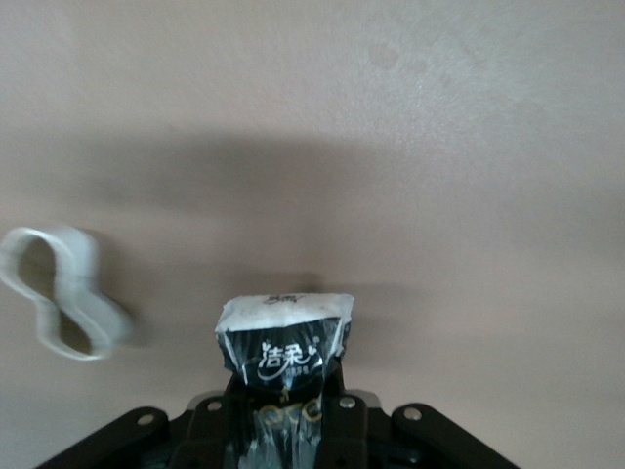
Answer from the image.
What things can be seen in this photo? A tissue packet, a white curved object, black gripper jaws, and a plain pale surface.
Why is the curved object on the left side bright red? The curved object on the left is white, not red.
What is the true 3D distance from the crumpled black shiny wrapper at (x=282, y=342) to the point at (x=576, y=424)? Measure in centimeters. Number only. 17.4
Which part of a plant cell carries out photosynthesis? The chloroplast
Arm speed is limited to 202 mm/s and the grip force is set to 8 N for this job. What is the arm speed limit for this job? 202 mm/s
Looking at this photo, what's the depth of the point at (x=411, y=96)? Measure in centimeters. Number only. 15.5
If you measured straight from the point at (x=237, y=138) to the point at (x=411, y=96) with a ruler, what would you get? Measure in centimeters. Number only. 7.5
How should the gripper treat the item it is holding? Hold it with a light, steady grip so the soft plastic packaging doesn't get crushed or torn.
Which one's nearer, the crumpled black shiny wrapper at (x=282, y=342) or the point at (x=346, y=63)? crumpled black shiny wrapper at (x=282, y=342)
